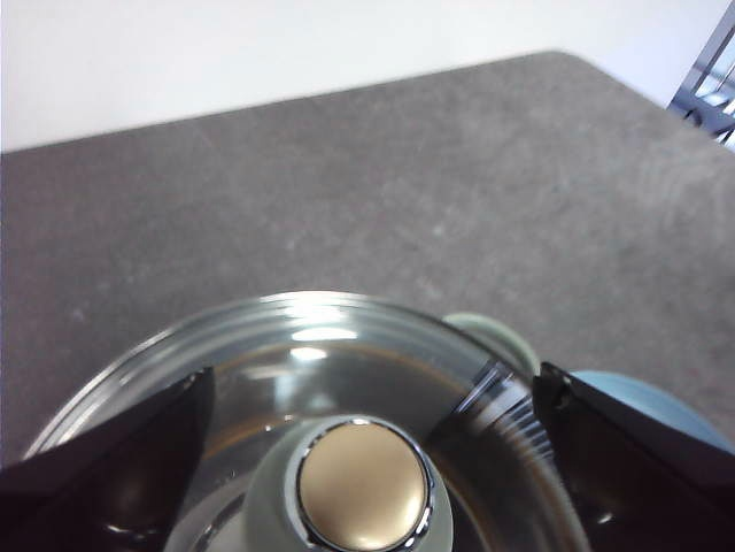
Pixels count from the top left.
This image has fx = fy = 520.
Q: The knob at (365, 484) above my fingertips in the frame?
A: no
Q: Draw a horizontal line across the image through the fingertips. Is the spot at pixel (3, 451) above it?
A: no
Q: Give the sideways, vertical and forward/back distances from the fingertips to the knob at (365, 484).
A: 0.3 centimeters left, 4.2 centimeters down, 1.1 centimeters forward
